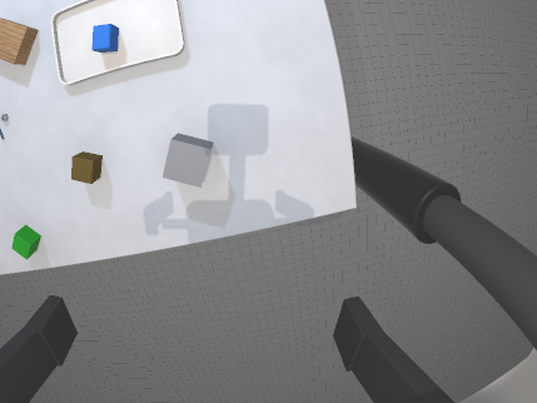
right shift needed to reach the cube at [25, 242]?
no
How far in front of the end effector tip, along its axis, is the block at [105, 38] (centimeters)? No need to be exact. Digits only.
20
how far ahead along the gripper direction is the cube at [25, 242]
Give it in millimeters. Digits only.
202
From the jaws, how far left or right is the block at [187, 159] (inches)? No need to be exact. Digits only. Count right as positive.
-1
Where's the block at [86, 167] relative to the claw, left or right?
left
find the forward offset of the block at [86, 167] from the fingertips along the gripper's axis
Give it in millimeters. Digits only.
203
